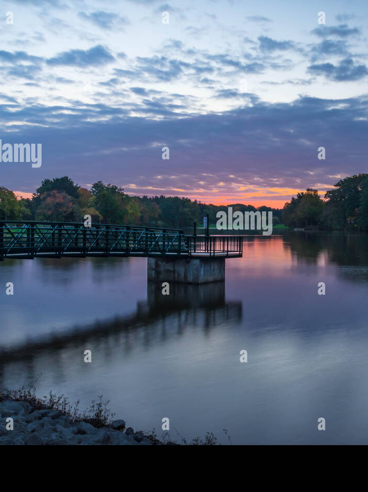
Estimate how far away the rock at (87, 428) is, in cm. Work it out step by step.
Edge pixels: (76, 427), (95, 427)
Actual span ≈ 36.3 cm
Apparent span = 95 − 76 = 19 px
Focal length ≈ 470 px
Distance = focal length × actual span ÷ apparent span = 470 × 36.3 ÷ 19 = 897.9 cm
